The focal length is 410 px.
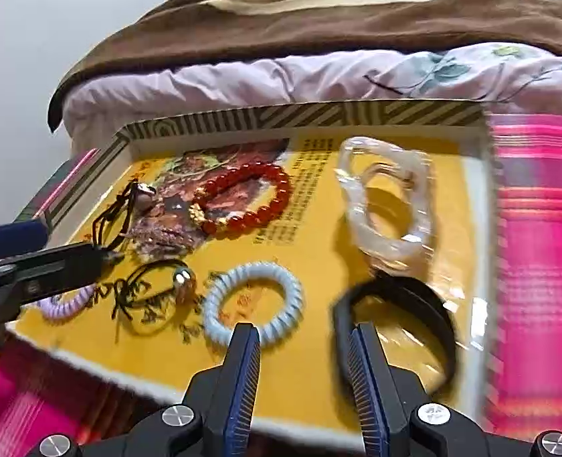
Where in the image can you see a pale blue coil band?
(251, 303)

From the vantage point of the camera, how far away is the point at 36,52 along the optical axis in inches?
48.98

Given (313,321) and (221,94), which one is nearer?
(313,321)

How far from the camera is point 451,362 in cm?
15.3

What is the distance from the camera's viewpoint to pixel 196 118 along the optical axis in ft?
1.147

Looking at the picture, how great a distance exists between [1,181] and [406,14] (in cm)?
134.5

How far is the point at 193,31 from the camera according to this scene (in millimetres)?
797

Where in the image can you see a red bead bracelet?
(246, 198)

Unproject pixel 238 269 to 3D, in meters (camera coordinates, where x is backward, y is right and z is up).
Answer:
(-0.229, -0.024, -0.023)

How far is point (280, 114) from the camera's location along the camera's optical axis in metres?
0.318

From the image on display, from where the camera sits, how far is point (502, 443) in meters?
0.067

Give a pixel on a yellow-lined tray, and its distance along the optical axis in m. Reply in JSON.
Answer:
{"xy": [304, 399], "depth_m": 0.172}

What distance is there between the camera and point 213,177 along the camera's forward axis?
320 millimetres

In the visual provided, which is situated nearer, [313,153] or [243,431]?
[243,431]

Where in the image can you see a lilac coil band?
(67,303)

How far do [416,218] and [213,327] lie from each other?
0.377 ft

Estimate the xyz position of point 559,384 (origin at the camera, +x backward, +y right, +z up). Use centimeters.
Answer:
(-14.0, 12.1, -6.8)

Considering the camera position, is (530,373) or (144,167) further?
(144,167)

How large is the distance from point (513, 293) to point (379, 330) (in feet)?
0.234

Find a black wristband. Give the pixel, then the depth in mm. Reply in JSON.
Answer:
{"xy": [395, 319], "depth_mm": 189}

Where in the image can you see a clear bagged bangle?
[387,202]

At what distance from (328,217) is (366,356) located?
0.512ft

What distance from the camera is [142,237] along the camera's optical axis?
0.289 meters
